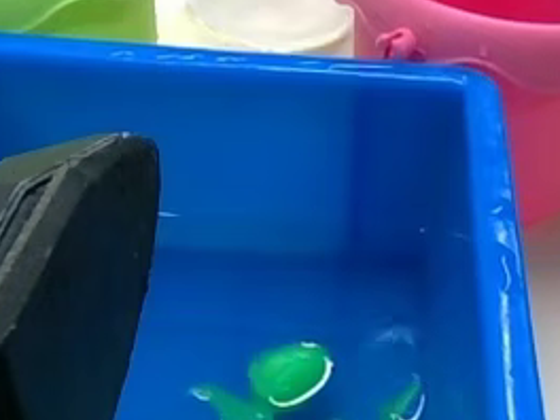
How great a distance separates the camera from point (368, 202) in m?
0.256

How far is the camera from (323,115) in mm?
241

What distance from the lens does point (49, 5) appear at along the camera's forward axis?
0.257 m

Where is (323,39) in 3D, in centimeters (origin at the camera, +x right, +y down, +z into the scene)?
(2.0, -7.8, 37.4)

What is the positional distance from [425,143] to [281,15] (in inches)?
6.38

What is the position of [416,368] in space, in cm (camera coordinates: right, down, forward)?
(3.9, 4.5, 23.7)

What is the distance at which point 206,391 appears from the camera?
226 mm

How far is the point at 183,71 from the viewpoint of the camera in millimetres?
237

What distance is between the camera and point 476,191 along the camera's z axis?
0.200 metres

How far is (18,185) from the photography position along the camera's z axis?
2.89 inches

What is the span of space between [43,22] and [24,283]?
0.210 metres

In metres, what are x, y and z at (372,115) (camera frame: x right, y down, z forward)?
(0.027, -0.028, 0.239)

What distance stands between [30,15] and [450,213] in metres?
0.138

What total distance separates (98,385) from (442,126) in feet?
0.583

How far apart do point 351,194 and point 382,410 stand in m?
0.067

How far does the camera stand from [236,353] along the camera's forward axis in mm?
240

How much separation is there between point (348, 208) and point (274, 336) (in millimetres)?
46

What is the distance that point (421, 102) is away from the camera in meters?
0.235
